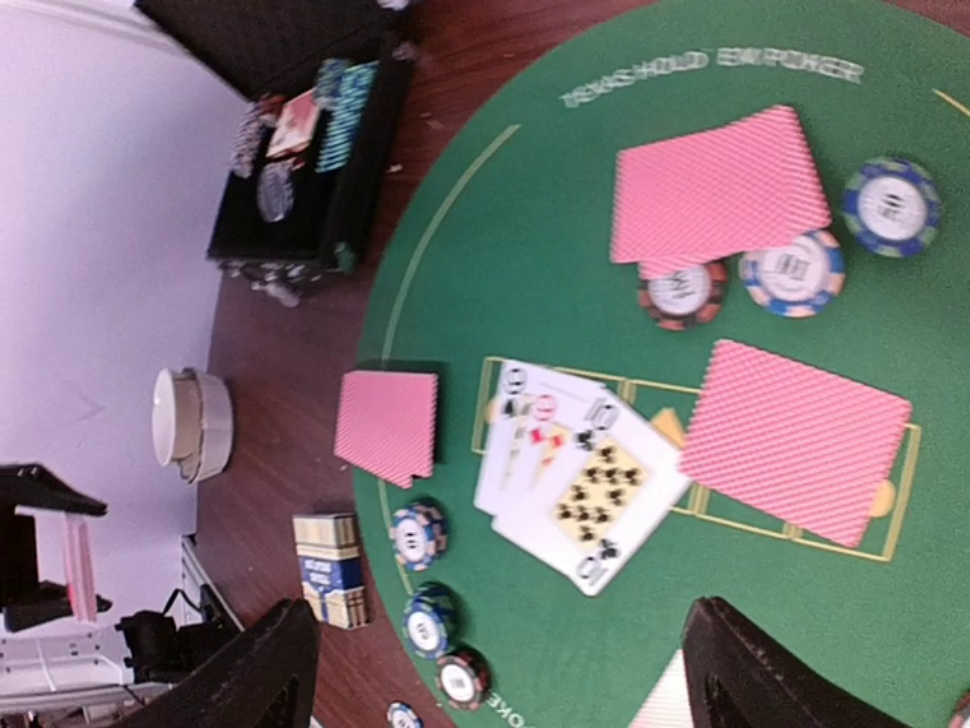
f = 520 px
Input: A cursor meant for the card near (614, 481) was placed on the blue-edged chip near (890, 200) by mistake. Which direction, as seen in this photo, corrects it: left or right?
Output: left
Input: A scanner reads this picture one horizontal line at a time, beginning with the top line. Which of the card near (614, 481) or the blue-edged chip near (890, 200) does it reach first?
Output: the blue-edged chip
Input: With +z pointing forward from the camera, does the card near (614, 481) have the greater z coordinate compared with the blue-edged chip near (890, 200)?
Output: yes
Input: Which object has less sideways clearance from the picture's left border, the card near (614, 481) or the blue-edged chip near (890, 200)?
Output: the card
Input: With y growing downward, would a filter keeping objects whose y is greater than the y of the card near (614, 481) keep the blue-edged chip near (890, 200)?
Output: no
